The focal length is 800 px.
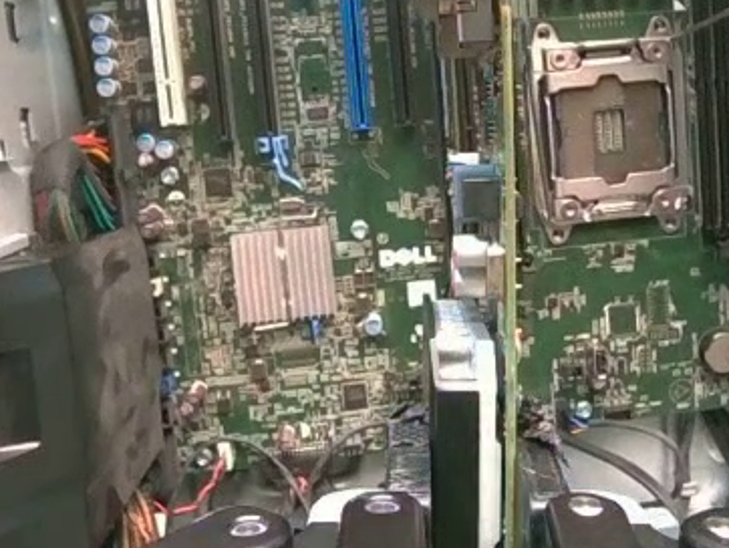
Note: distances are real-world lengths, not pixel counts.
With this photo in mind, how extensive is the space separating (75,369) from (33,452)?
1.06 inches

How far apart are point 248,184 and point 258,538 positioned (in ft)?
0.91

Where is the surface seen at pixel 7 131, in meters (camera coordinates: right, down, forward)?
(-0.124, -0.050, 0.282)

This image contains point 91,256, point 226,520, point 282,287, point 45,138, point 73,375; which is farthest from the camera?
point 282,287

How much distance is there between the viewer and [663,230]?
0.37 m

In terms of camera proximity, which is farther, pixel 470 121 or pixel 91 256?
pixel 470 121

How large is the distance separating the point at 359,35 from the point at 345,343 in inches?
5.59

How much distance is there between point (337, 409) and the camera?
15.14 inches

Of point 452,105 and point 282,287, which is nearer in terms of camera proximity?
point 452,105

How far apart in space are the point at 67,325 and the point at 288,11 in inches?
6.78

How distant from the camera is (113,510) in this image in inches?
11.54

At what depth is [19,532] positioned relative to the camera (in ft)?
0.82

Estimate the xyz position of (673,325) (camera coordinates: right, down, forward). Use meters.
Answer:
(0.152, 0.025, 0.382)

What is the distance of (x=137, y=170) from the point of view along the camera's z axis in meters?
0.36

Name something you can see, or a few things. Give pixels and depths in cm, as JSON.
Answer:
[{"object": "empty processor socket", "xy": [607, 123], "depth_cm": 36.0}, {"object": "gpu", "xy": [466, 436], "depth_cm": 12.4}]

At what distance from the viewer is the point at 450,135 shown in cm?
35.0

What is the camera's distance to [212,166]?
0.36m

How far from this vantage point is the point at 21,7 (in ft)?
0.99
